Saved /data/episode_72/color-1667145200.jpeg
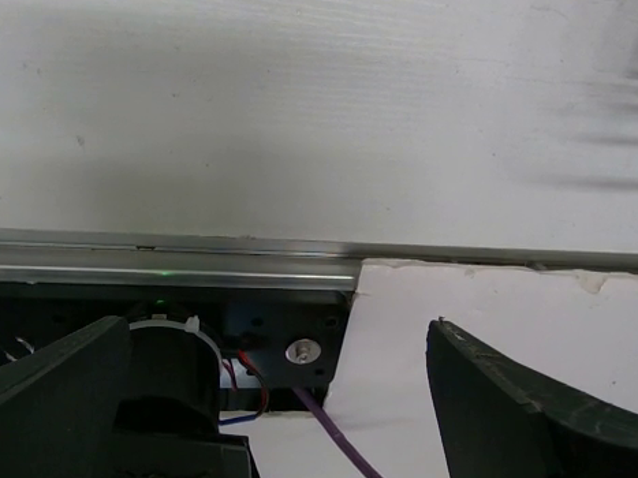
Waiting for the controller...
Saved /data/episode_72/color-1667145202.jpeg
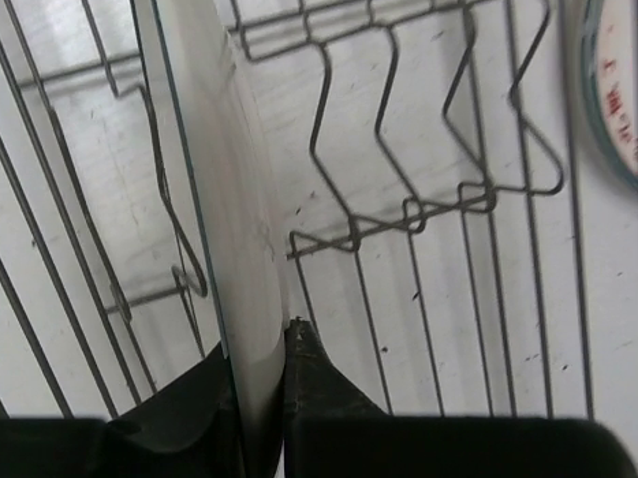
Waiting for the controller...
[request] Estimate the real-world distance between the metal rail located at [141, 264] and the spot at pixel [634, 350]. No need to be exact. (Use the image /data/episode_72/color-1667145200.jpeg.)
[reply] 31cm.
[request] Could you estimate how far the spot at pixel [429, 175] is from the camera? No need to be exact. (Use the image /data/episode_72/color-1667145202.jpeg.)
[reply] 30cm.
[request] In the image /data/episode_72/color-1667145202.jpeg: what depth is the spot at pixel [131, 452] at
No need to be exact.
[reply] 4cm.
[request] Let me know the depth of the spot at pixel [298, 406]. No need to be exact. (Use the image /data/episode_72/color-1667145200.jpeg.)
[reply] 34cm.
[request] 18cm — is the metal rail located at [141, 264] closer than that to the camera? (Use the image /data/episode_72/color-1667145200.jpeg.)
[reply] No.
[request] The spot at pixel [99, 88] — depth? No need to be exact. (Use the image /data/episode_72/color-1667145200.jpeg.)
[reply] 21cm.
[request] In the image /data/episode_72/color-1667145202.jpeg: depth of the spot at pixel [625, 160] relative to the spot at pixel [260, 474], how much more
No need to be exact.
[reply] 19cm.
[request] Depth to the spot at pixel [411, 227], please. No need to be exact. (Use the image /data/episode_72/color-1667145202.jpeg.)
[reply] 31cm.
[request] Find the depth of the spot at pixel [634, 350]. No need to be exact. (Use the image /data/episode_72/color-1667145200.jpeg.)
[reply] 35cm.
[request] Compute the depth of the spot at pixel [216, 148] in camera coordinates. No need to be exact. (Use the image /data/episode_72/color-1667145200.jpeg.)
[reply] 23cm.
